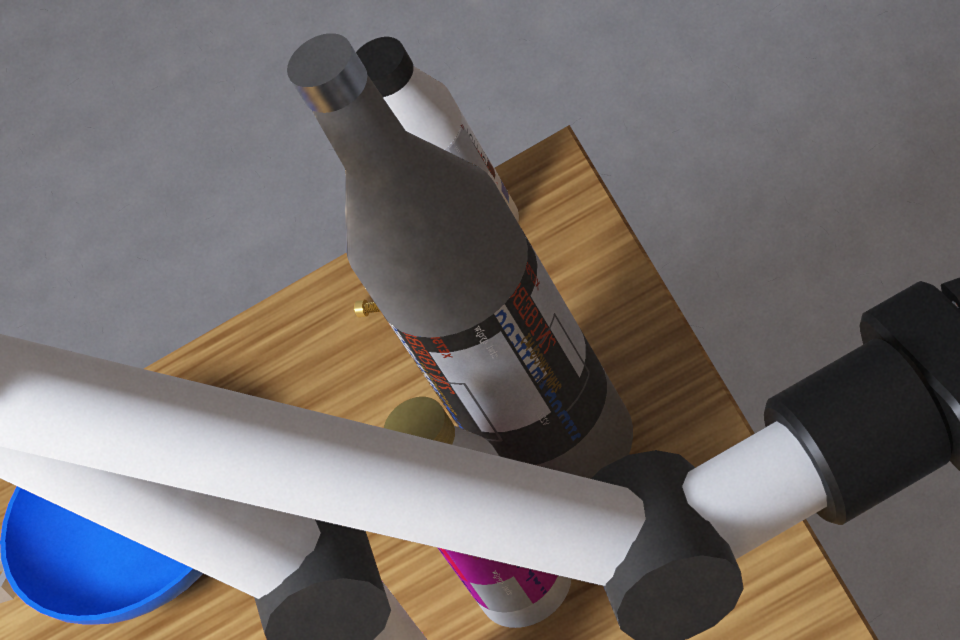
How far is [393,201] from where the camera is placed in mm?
1189

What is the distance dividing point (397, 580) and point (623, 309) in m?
0.19

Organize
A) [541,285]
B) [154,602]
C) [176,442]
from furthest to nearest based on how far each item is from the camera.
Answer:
[154,602] > [541,285] > [176,442]

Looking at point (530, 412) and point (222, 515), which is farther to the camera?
point (530, 412)

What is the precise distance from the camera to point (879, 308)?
1155 mm

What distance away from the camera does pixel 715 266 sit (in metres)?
2.46

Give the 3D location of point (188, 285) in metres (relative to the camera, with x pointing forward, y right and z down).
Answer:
(2.705, -0.292, -0.035)

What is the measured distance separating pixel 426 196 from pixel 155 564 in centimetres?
32.5

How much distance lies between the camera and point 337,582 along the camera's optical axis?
112.2 cm

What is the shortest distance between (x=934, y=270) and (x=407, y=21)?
0.71m

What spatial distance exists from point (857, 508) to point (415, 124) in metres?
0.37

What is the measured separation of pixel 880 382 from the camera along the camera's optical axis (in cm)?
111.8

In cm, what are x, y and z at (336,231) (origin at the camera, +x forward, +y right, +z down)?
(267.2, -14.2, -8.8)

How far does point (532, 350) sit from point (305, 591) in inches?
7.72

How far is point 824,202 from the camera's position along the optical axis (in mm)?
2458

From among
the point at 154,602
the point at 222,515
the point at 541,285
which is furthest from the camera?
the point at 154,602

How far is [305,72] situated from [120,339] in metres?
1.58

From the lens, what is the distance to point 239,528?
43.44 inches

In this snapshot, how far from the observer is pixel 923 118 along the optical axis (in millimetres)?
2474

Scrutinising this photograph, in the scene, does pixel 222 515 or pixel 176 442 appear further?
pixel 222 515

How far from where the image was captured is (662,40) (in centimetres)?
266.0

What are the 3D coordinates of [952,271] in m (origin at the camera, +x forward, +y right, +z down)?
(2.357, 0.413, -0.042)
